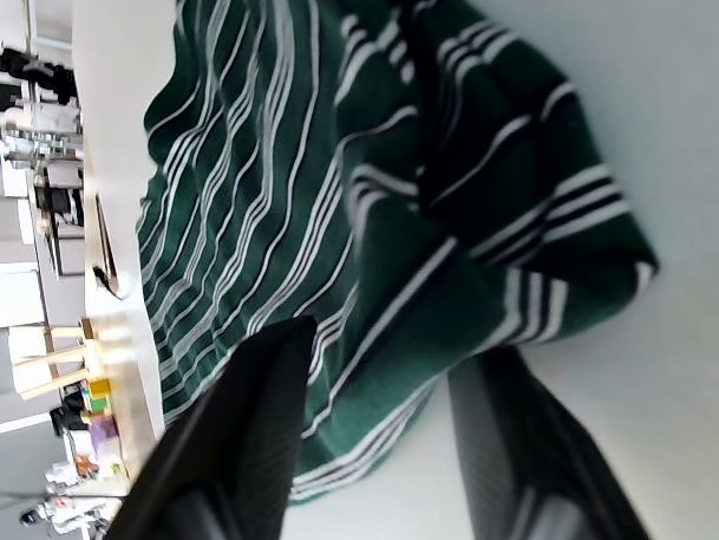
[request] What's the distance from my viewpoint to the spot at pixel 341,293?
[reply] 12.2 centimetres
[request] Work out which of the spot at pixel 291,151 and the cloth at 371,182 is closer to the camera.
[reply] the cloth at 371,182
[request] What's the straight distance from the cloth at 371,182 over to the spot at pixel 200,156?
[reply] 16.1 centimetres
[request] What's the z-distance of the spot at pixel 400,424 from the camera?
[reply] 10.5 centimetres
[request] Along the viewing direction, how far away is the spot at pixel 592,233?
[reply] 6.6 centimetres
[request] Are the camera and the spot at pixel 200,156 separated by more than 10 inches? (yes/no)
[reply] no
